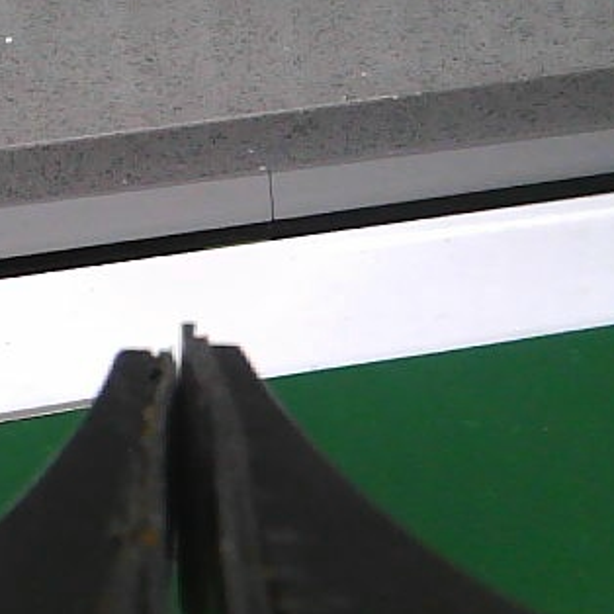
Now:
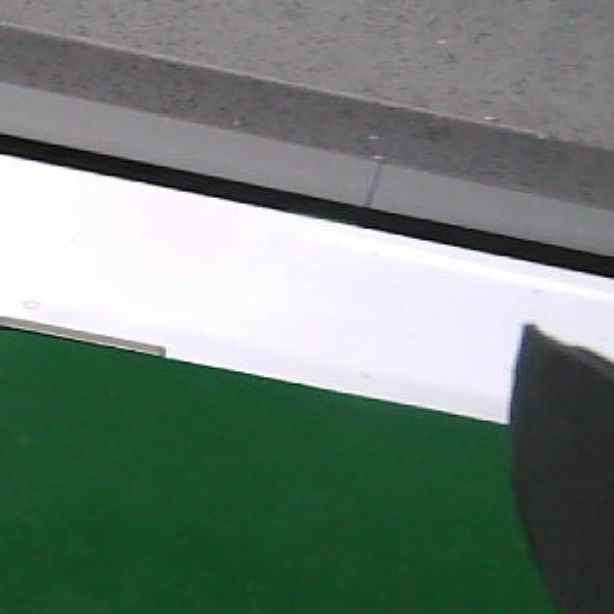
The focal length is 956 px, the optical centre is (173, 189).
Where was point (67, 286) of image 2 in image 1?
[13, 384]
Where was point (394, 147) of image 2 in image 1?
[272, 154]
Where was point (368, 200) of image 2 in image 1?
[272, 212]
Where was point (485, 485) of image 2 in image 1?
[432, 417]
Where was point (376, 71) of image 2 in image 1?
[233, 92]
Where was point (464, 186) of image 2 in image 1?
[351, 169]
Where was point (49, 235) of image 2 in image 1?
out of view
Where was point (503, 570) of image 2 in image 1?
[467, 486]
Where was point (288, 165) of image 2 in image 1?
[187, 205]
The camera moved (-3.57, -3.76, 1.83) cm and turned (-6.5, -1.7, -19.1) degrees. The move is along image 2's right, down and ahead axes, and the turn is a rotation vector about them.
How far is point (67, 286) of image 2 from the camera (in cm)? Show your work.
Match in image 1: (13, 384)
Lens distortion: small
With the camera's turn undone = (13, 384) rotated by (6.5, 1.7, 19.1) degrees = (7, 217)
Disparity in y = 217 - 286 = -69 px
Pixels from centre = 217 - 189 = 28 px
Depth = (focal length * move down - pixels from centre * move ahead) / disparity = (956 * (-3.76) - 28 * 1.83) / (-69) = (-3594.56 - 51.24) / (-69) = -3645.8 / (-69) = 52.8 cm
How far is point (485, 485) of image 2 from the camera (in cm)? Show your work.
Match in image 1: (432, 417)
Lens distortion: small
With the camera's turn undone = (432, 417) rotated by (6.5, 1.7, 19.1) degrees = (385, 383)
Disparity in y = 383 - 485 = -102 px
Pixels from centre = 383 - 189 = 194 px
Depth = (focal length * move down - pixels from centre * move ahead) / disparity = (956 * (-3.76) - 194 * 1.83) / (-102) = (-3594.56 - 355.02) / (-102) = -3949.58 / (-102) = 38.7 cm
